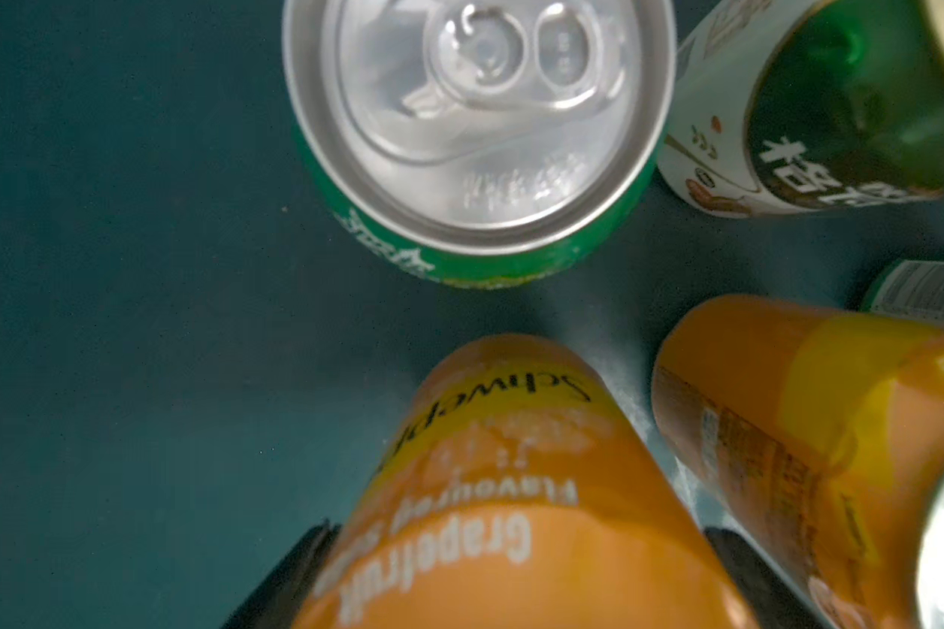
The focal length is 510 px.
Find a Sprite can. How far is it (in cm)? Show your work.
Pixel: (479, 31)
Edges: (283, 48), (672, 74)
Size in pixels = sqrt((672 - 283)^2 + (74 - 48)^2) = 390 px
Actual size: about 5.4 cm
Distance from the camera = focal length * actual size / size in pixels = 510 * 5.4 / 390 = 7.1 cm
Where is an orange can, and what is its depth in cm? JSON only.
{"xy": [524, 595], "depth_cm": 5.0}
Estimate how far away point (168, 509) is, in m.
0.180
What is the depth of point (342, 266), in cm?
18.1
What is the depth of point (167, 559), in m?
0.181
